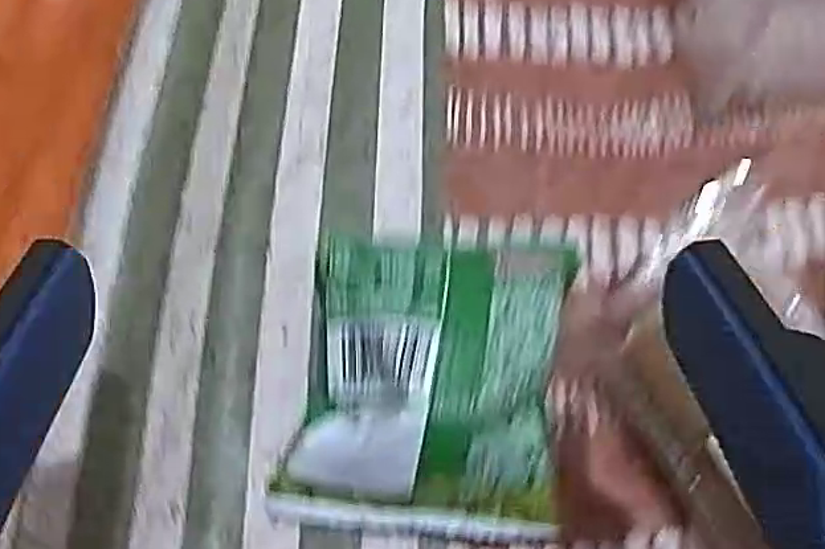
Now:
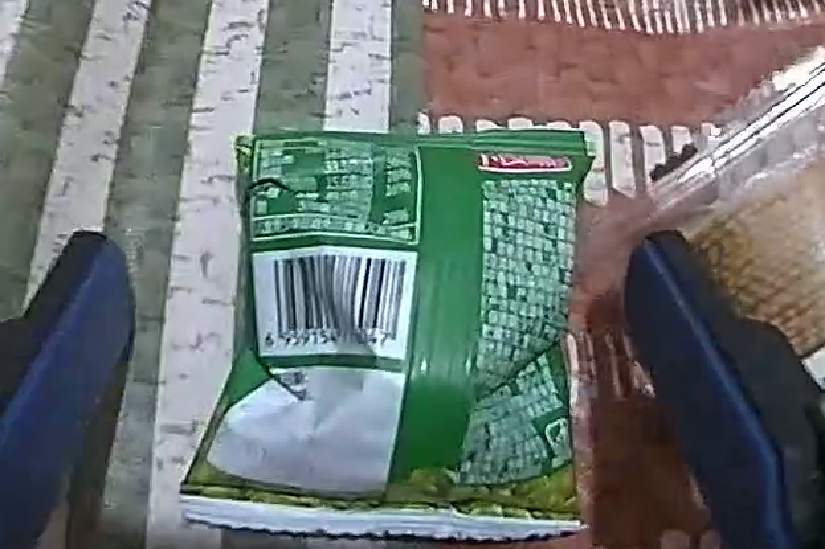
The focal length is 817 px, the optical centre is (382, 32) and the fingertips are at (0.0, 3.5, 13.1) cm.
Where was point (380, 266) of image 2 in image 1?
[415, 335]
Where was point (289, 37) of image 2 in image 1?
[345, 161]
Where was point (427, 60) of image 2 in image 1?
[450, 175]
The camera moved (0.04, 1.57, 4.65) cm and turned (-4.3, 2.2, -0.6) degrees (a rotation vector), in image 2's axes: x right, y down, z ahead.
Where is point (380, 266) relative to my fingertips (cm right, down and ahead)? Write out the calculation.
Match in image 1: (415, 335)
Lens distortion: small
Corrected for the turn = (415, 335) rotated by (4.3, -2.2, 0.6) degrees = (380, 267)
Parallax in y = 267 - 266 = 1 px, too small to triangulate
Depth by eye ≈ 10.4 cm
Right of the camera = (x - centre x) · depth / focal length = (380 - 382) · 10.4 / 817 = 0.0 cm
Down from the camera = (y - centre y) · depth / focal length = (266 - 32) · 10.4 / 817 = 3.0 cm
Offset = (right, down, depth) - fingertips = (0.0, 3.0, 10.4) - (0.0, 3.5, 13.1) = (0.0, -0.5, -2.7) cm
Between the fingers? maybe
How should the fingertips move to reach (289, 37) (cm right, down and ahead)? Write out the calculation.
Match in image 1: (345, 161)
Lens distortion: small
Corrected for the turn = (345, 161) rotated by (4.3, -2.2, 0.6) degrees = (313, 98)
Parallax in y = 98 - 37 = 61 px
Pixels from centre = 98 - 32 = 66 px
Depth = (focal length · move down - pixels from centre · move ahead) / parallax = (817 · 1.57 - 66 · 4.65) / 61 = (1282.69 - 306.9) / 61 = 975.79 / 61 = 16.0 cm
Right of the camera = (x - centre x) · depth / focal length = (289 - 382) · 16.0 / 817 = -1.8 cm
Down from the camera = (y - centre y) · depth / focal length = (37 - 32) · 16.0 / 817 = 0.1 cm
Offset = (right, down, depth) - fingertips = (-1.8, 0.1, 16.0) - (0.0, 3.5, 13.1) = (-1.8, -3.4, 2.9) cm
Between the fingers? no
